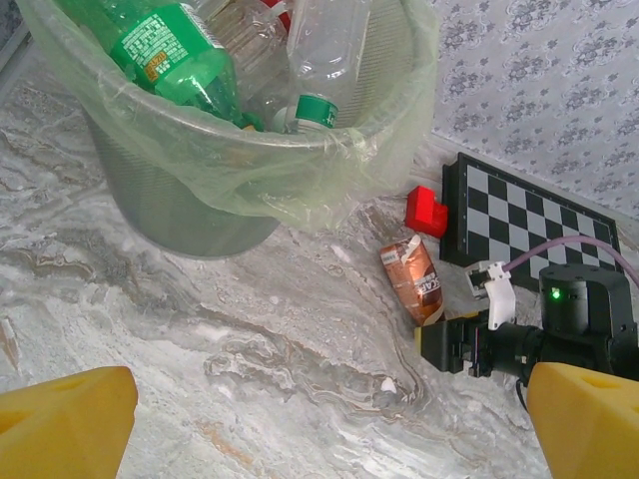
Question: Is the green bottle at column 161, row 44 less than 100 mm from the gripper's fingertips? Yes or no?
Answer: No

